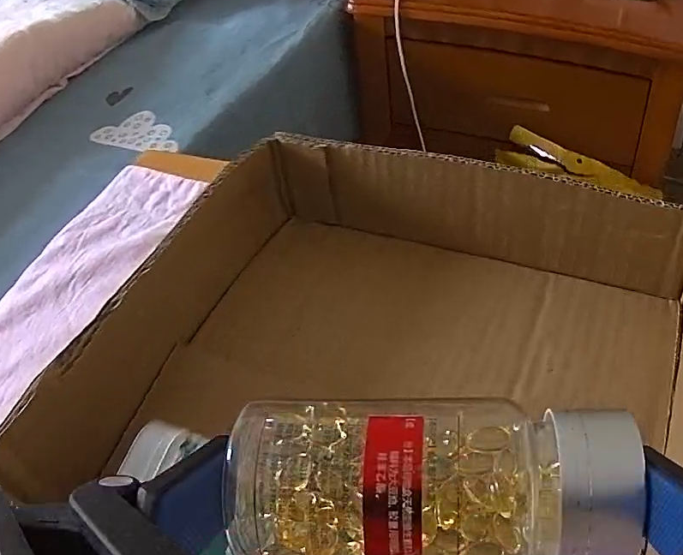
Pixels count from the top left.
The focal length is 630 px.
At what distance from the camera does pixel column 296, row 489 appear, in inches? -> Pixel column 296, row 489 sits 5 in from the camera.
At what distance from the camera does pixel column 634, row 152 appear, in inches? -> Pixel column 634, row 152 sits 32 in from the camera.
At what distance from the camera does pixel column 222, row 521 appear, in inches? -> Pixel column 222, row 521 sits 5 in from the camera.
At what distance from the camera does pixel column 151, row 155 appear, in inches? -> Pixel column 151, row 155 sits 19 in from the camera.
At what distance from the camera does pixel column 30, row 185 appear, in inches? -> Pixel column 30, row 185 sits 25 in from the camera.
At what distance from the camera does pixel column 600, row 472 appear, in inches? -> Pixel column 600, row 472 sits 4 in from the camera.
